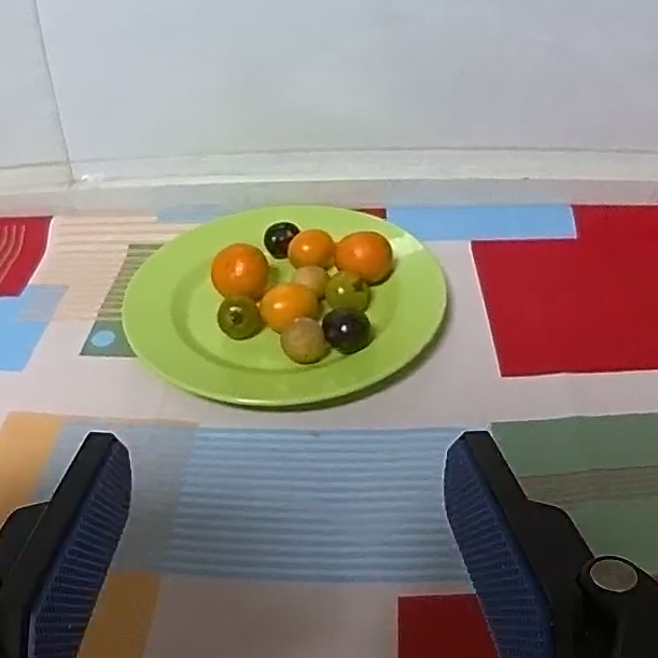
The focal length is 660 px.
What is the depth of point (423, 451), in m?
0.348
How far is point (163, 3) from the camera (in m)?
0.476
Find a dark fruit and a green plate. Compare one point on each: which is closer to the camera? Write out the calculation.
Dark fruit: pixel (346, 330), depth ≈ 40.0 cm
Green plate: pixel (172, 299), depth ≈ 46.1 cm
Comparison: 40.0 < 46.1
Closer: dark fruit
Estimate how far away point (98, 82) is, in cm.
51.7
